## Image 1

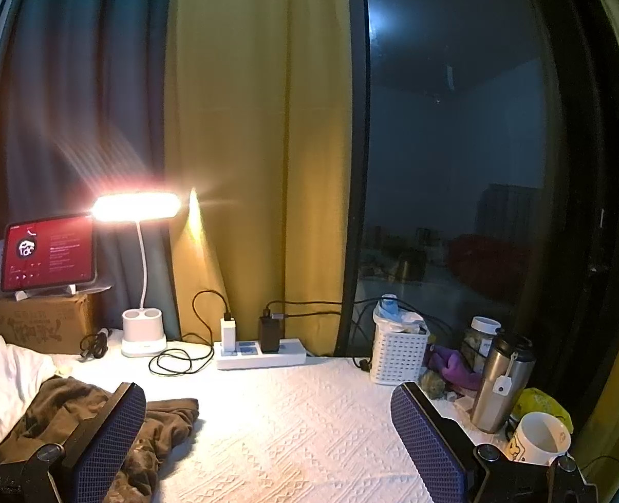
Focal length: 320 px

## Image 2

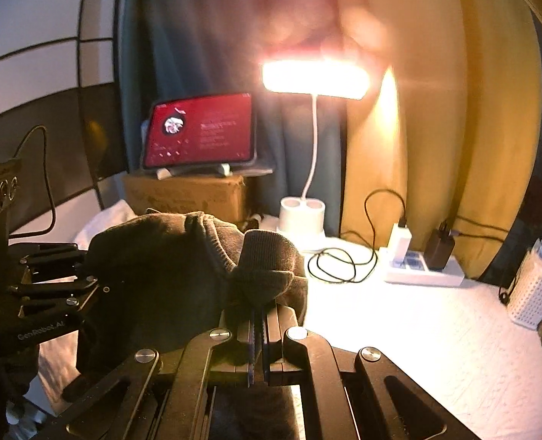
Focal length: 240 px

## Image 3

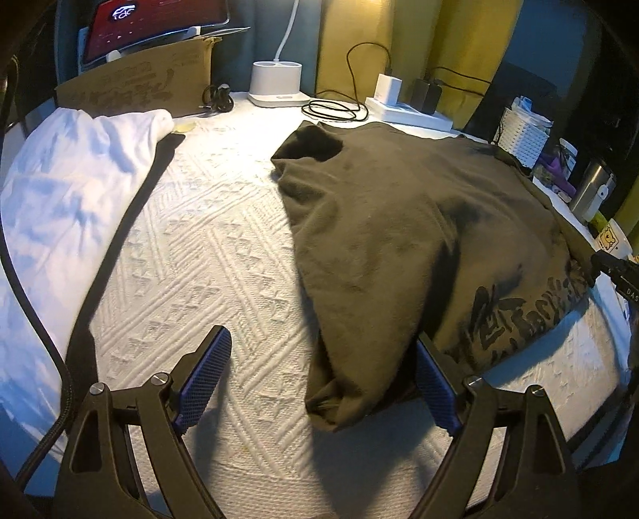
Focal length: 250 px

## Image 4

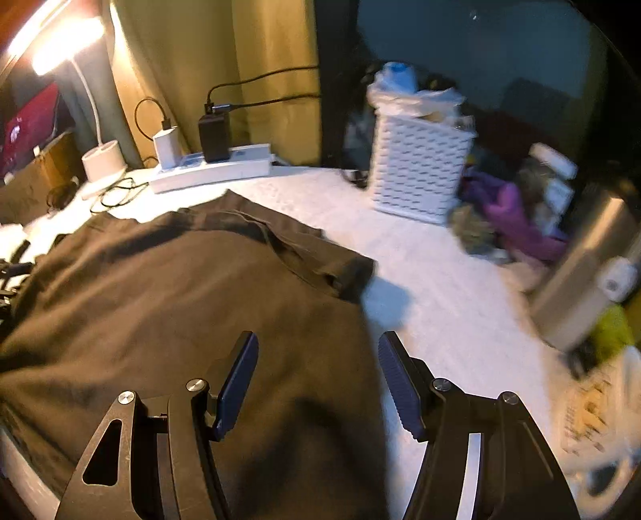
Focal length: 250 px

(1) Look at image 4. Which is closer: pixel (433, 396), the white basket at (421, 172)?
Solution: Between pixel (433, 396) and the white basket at (421, 172), the lens is nearest to pixel (433, 396).
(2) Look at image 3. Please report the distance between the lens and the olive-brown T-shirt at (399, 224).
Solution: The olive-brown T-shirt at (399, 224) lies at roughly 139 millimetres from the camera.
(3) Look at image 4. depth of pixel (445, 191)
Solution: Looking through the camera, pixel (445, 191) is about 229 millimetres away.
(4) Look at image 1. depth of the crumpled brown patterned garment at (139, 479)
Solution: The crumpled brown patterned garment at (139, 479) sits 262 millimetres from the camera.
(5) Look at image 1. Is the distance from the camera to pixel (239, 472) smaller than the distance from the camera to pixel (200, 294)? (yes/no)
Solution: Yes.
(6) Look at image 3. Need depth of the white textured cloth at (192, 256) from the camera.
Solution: The estimated depth of the white textured cloth at (192, 256) from the camera is 150 millimetres.
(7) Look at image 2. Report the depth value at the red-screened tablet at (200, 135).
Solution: The red-screened tablet at (200, 135) has a depth from the camera of 444 millimetres.
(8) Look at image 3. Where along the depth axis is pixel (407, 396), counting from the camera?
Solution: Relative to the camera, pixel (407, 396) sits at a depth of 104 millimetres.
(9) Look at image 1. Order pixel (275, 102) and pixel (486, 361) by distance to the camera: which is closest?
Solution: Depth-wise, of pixel (275, 102) and pixel (486, 361), the nearer is pixel (486, 361).
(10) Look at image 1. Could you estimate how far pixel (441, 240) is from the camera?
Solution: The distance between the camera and pixel (441, 240) comes out to 722 millimetres.
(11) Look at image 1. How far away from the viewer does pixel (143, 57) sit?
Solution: From where the picture was taken, pixel (143, 57) is about 459 millimetres away.
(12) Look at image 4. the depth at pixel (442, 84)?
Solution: The z-distance from the camera to pixel (442, 84) is 414 millimetres.
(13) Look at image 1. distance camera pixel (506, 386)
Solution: From the lens, pixel (506, 386) is about 381 millimetres away.
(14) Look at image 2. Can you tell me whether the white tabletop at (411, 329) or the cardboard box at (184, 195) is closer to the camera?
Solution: Looking at the white tabletop at (411, 329) and the cardboard box at (184, 195), what sits nearer the lens is the white tabletop.
